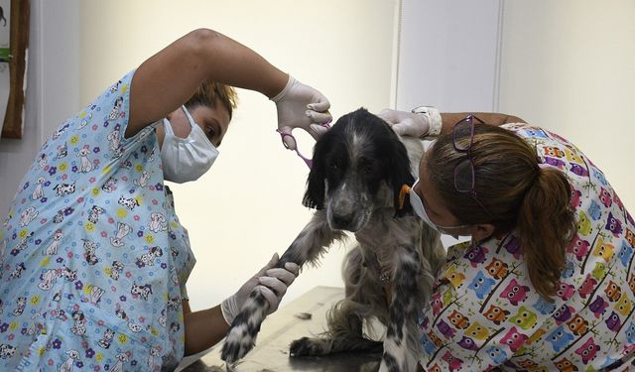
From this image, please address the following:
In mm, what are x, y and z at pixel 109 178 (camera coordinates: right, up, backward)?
(-534, 20, -1713)

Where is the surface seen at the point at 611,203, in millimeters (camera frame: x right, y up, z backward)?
(714, -43, -1619)

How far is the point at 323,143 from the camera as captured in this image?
177 centimetres

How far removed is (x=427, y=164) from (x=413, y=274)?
332mm

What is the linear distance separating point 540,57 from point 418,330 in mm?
2196

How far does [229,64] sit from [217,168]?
2185mm

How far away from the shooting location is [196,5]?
379 centimetres

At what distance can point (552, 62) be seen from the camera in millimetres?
3404

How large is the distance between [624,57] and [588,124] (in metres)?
0.37

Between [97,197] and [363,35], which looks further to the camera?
[363,35]

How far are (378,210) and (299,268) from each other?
27cm

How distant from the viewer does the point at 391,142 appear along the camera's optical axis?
68.2 inches

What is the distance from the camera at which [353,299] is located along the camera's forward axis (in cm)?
226

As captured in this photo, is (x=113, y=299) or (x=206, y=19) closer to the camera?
(x=113, y=299)

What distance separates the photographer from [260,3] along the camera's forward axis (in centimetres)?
373

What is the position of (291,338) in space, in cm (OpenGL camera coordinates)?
(-9, -54, -237)

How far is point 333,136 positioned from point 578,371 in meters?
0.83

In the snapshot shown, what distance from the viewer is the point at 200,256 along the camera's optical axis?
391cm

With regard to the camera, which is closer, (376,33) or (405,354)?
(405,354)

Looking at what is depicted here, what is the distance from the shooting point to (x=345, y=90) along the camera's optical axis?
3.64m

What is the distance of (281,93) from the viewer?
1914 mm
